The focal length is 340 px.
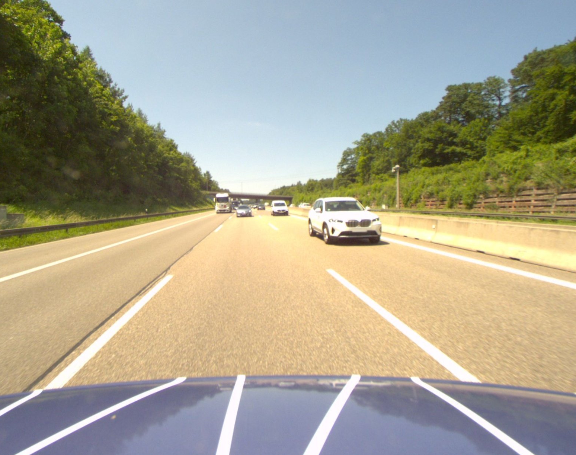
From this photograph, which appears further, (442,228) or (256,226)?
(256,226)

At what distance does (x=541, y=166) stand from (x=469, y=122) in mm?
45885

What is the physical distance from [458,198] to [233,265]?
48370 millimetres

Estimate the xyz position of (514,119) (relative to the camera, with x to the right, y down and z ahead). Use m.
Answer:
(38.25, -18.88, 63.86)

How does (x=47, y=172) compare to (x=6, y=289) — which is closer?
(x=6, y=289)

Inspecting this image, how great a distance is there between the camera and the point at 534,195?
1513 inches

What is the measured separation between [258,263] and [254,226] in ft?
45.8

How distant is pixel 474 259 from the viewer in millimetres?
9797

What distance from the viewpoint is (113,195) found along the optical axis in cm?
3643

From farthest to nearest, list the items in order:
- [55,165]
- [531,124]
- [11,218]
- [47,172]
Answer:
[531,124]
[55,165]
[47,172]
[11,218]

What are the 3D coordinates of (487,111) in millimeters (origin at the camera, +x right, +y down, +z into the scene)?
(42894, -25818, 80349)

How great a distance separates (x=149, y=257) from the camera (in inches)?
416

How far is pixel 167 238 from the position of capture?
16.6 metres

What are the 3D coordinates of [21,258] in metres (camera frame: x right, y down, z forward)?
(-9.34, 1.09, 10.66)

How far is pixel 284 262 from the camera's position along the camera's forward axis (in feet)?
31.4

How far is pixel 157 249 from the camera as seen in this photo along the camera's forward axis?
41.2 ft

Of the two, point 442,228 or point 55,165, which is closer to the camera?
point 442,228

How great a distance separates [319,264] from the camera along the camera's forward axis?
9211mm

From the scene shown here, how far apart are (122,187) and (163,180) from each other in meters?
26.9

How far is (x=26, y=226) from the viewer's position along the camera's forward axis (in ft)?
48.5

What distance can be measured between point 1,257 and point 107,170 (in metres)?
33.1

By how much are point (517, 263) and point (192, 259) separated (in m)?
8.30

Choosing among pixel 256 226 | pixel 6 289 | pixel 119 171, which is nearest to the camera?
pixel 6 289
